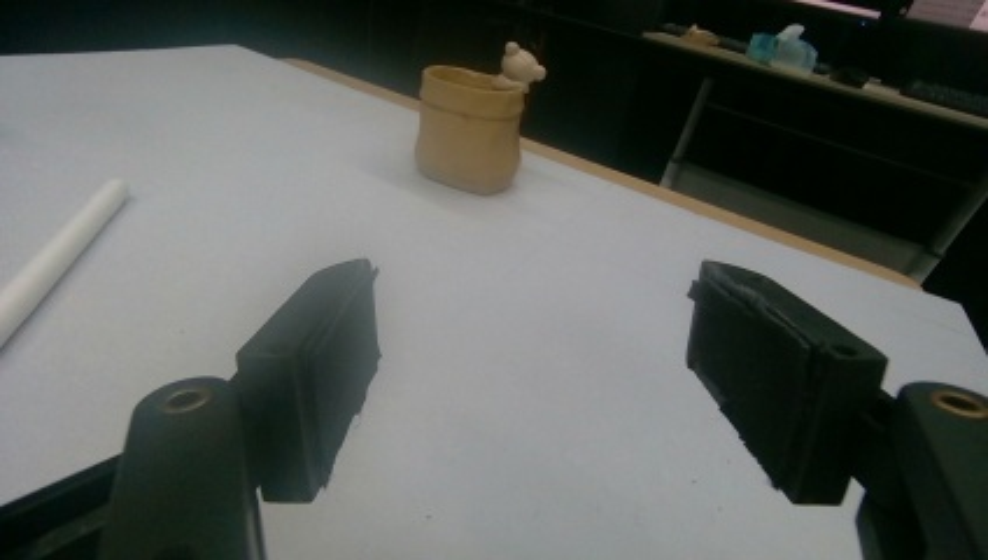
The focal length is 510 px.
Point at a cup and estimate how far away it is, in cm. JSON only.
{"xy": [469, 127], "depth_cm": 36.6}
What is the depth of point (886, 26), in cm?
134.7
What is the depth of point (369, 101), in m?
0.544
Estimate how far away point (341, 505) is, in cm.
16.7
